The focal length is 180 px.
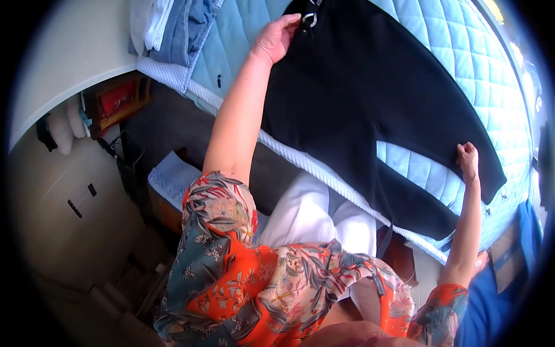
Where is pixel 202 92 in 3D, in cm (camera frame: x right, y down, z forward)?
(-21.6, -20.6, 42.3)

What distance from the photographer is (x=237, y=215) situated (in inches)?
7.65

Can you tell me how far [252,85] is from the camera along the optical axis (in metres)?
0.264

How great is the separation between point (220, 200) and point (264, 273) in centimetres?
9.5

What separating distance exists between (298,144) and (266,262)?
0.292m

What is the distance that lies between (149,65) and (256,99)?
0.442m

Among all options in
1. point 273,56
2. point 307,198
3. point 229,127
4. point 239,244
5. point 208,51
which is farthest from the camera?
point 307,198

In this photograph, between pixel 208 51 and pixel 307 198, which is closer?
pixel 208 51

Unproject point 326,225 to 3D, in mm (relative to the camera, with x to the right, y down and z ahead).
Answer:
(117, 152, 439)

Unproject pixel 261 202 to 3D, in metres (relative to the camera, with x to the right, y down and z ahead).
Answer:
(-0.146, 0.259, 1.301)

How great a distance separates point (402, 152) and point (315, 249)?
32.2cm

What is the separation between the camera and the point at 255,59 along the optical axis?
26.3cm

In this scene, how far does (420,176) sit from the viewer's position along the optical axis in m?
0.374

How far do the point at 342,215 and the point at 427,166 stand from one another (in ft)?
1.094

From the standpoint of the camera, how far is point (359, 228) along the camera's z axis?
0.463 metres

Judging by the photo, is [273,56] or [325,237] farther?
[325,237]

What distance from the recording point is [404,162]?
37.2cm

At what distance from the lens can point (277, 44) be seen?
267mm

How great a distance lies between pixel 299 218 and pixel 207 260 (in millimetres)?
337

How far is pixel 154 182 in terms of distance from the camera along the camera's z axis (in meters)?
1.012

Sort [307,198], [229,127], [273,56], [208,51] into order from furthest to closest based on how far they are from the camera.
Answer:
[307,198], [208,51], [273,56], [229,127]

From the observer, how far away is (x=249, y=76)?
0.261m

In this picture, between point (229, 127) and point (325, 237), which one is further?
point (325, 237)
